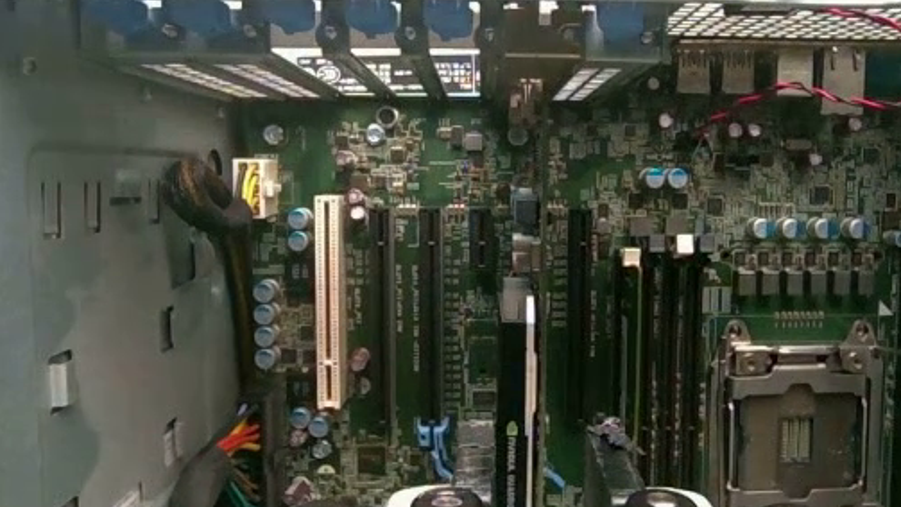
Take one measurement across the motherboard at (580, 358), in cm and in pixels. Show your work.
True size ≈ 26.2 cm
Edges: (282, 384), (896, 332)
Apparent size = √((896 − 282)² + (384 − 332)²) = 616 px
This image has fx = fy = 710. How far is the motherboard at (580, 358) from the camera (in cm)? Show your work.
Distance = focal length × true size ÷ apparent size = 710 × 26.2 ÷ 616 = 30.2 cm
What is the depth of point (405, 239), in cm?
29.2
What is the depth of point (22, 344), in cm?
15.9
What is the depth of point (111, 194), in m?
0.198
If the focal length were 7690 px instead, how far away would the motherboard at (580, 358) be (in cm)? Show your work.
Distance = focal length × true size ÷ apparent size = 7690 × 26.2 ÷ 616 = 327.1 cm
